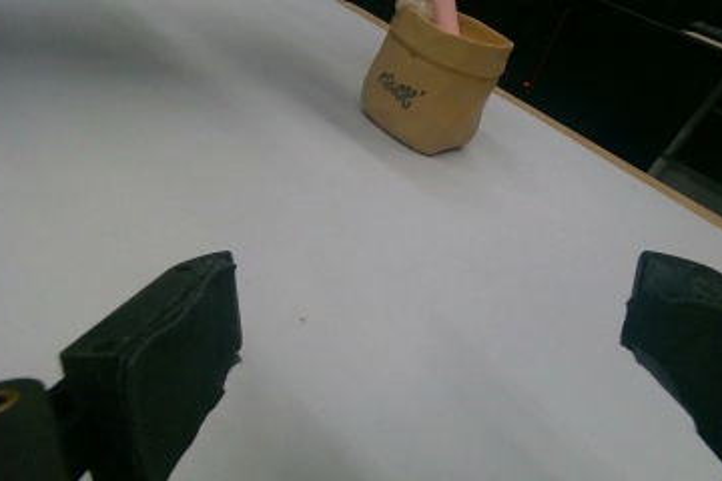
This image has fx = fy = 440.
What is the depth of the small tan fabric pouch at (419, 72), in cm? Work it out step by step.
True size ≈ 7.4 cm
Opposite edges: (380, 54), (484, 102)
Apparent size = √((484 - 380)² + (102 - 54)²) = 115 px
Distance = focal length · true size / apparent size = 440 · 7.4 / 115 = 28.3 cm
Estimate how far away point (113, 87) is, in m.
0.243
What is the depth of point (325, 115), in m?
0.296
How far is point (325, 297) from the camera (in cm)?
17.1
